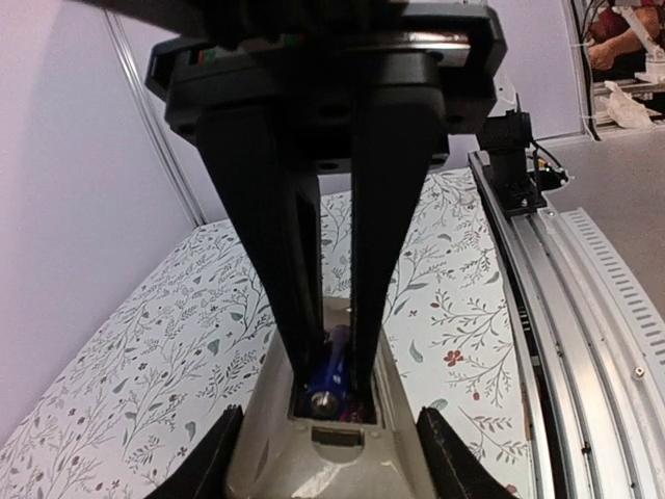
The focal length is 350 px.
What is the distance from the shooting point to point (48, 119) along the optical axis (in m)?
0.55

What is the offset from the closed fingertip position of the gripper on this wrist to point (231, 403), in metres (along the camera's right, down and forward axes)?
(-0.104, 0.115, 0.243)

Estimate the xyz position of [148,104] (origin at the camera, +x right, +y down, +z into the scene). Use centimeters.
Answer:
(-48.2, -37.2, 80.8)

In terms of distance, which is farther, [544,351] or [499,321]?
[499,321]

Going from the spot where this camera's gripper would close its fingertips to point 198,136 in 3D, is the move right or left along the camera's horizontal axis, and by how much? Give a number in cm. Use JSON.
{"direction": "left", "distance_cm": 3.2}

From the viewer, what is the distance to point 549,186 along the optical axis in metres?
0.49

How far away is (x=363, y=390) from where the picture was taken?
9.3 cm

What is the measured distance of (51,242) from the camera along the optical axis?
0.54 metres

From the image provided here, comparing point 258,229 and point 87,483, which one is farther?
point 87,483

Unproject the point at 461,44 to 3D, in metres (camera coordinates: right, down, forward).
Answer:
(0.034, -0.051, 0.076)

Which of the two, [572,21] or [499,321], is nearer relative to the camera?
[499,321]

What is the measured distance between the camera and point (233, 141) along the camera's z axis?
0.08 m

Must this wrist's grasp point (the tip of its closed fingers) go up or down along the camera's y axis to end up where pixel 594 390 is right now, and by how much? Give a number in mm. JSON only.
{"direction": "down", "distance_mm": 63}

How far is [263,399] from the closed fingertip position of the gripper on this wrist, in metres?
0.02

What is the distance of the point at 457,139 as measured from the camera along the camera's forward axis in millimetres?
723

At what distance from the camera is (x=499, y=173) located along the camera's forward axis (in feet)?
1.66

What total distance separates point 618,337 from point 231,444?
1.062ft

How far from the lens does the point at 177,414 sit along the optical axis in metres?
0.34

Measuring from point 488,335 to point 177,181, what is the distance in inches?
34.11

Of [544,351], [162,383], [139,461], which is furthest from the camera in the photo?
[162,383]

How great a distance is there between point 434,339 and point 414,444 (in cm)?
27.0

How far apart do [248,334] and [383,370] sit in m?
0.36

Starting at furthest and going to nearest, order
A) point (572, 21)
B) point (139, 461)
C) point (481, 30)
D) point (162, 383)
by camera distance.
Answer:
point (572, 21), point (162, 383), point (139, 461), point (481, 30)

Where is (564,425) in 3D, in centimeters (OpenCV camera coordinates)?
(17.4, 13.4, 19.9)

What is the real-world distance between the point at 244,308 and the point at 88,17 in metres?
0.84

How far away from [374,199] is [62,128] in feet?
2.64

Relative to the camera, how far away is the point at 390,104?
73 mm
